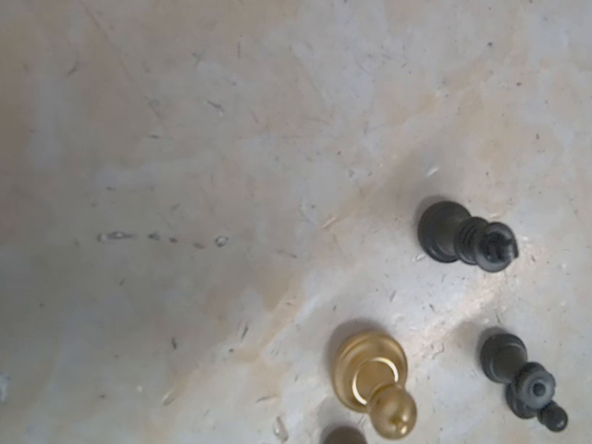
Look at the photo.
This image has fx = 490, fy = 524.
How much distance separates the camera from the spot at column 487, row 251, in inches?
Close to 4.8 in.
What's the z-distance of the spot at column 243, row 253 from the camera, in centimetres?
It's about 15.2 cm away.
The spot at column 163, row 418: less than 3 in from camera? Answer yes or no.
no
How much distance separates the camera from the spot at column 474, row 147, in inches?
Somewhere near 6.1 in.
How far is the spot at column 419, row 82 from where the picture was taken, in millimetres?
Around 151 mm.
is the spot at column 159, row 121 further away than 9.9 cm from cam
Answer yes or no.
yes
